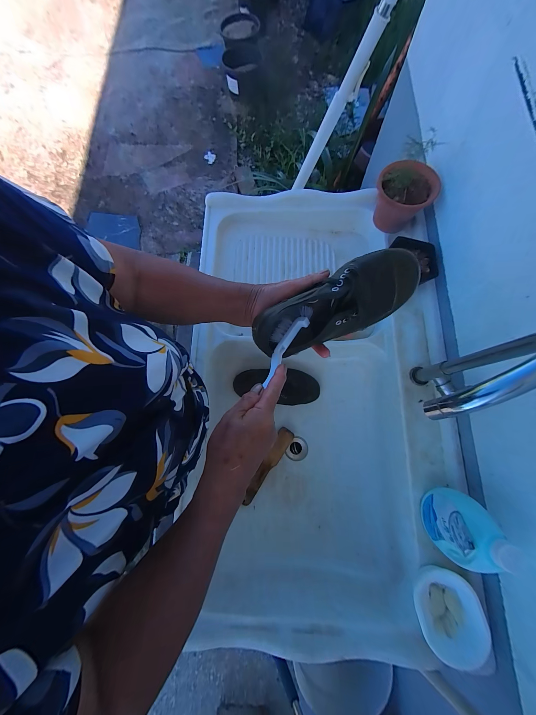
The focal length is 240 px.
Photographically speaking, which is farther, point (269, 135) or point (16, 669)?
point (269, 135)

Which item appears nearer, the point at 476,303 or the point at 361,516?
the point at 476,303

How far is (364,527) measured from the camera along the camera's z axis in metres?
0.599

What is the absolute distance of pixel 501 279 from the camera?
1.324 feet

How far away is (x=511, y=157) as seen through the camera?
39.4cm

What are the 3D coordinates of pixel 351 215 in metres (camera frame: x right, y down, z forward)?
(0.236, -0.401, 0.681)

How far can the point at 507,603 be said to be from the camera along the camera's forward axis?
0.380m

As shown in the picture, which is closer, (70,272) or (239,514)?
(70,272)

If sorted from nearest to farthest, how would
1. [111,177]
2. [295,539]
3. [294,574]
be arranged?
1. [294,574]
2. [295,539]
3. [111,177]

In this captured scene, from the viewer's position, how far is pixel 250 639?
43.1 centimetres

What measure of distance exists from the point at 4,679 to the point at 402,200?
820mm

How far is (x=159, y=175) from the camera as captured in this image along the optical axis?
1747 millimetres

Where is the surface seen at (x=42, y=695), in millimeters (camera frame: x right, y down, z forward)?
(-146, 219, 156)

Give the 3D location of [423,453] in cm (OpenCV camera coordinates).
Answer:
(32.8, 20.4, 50.9)

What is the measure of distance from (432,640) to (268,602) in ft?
0.940

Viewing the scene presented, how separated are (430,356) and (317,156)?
67.4 centimetres

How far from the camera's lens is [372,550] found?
573 millimetres

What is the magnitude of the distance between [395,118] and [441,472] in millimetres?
1123

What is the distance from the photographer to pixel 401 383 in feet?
1.803

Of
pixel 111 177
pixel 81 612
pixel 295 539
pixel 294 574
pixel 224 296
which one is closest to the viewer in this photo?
pixel 81 612

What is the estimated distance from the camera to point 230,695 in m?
0.992

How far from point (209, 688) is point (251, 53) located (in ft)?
11.953

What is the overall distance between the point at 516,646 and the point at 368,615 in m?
0.216
